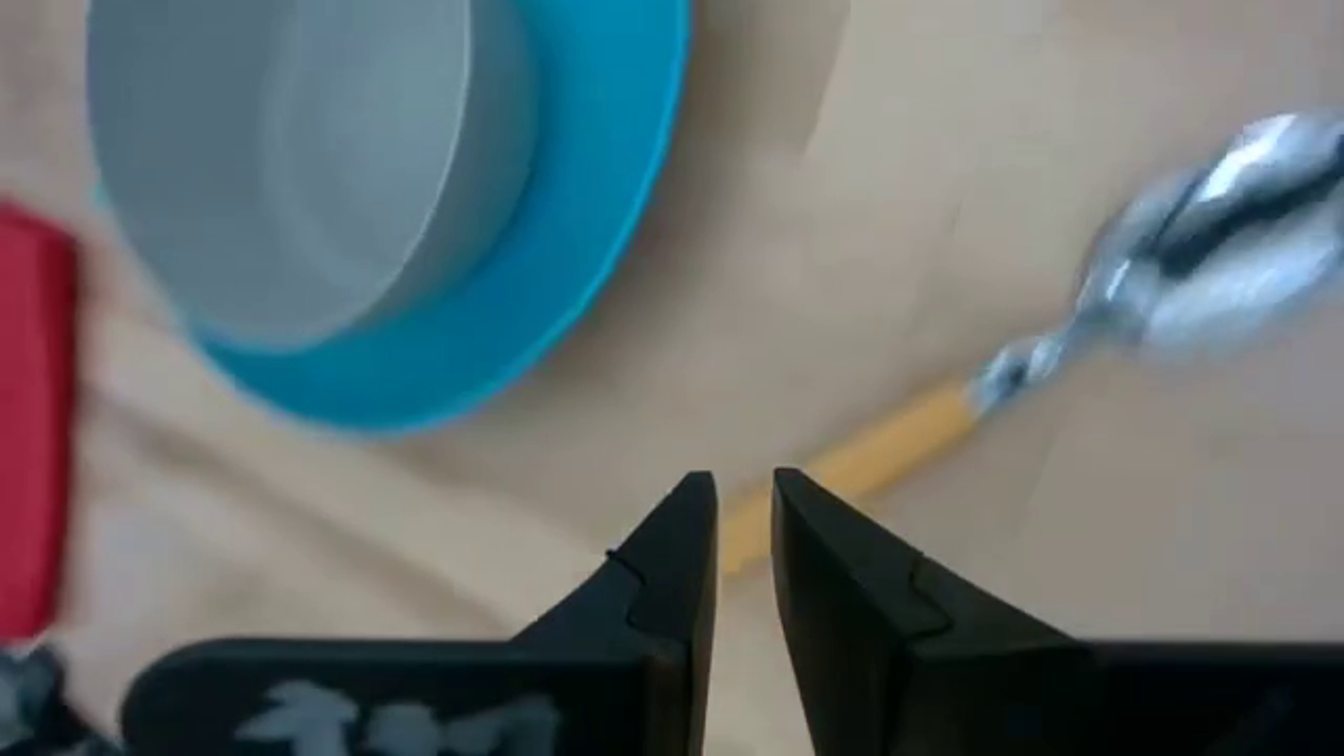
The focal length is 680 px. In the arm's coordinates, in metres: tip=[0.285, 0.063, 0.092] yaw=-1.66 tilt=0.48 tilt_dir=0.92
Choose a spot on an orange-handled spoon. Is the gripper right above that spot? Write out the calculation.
Orange-handled spoon: at (893, 446)
Going straight down, the gripper lands at: (850, 409)
Gap right in the picture ~ 0.014 m
Gap up in the picture ~ -0.009 m
Picture right, in the arm's axes = (cos(yaw), sin(yaw)) = (cos(-1.66), sin(-1.66)) = (-0.089, -0.996)
Picture up, in the arm's axes = (-sin(yaw), cos(yaw)) = (0.996, -0.089)
Move = gap right * picture right + gap up * picture up = 0.014 * (-0.089, -0.996) + (-0.009) * (0.996, -0.089) = (-0.010, -0.013) m
Goal = tip + move = (0.285, 0.063) + (-0.010, -0.013) = (0.275, 0.050) m
Length of the move = sqrt((-0.010)**2 + (-0.013)**2) = 0.016 m
Lined up (within 0.02 m)? 0.016 < 0.02, so yes
